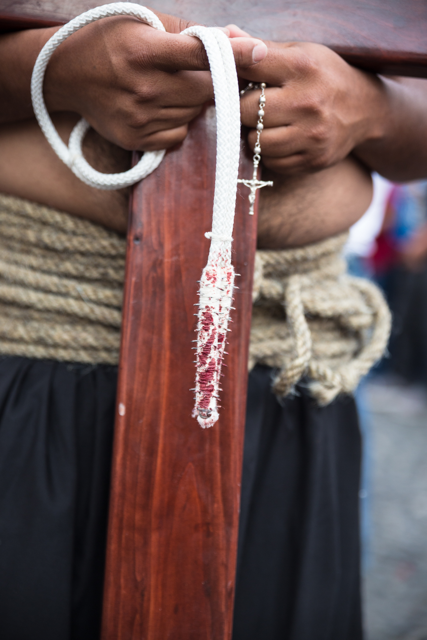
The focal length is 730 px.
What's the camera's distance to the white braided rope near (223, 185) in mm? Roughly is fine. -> 492
